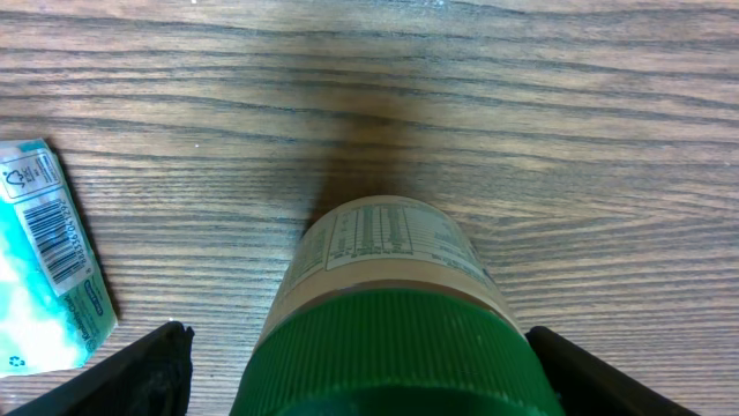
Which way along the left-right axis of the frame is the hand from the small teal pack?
Right.
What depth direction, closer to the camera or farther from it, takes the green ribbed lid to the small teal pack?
Farther.
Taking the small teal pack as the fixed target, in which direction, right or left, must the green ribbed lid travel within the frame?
Left.
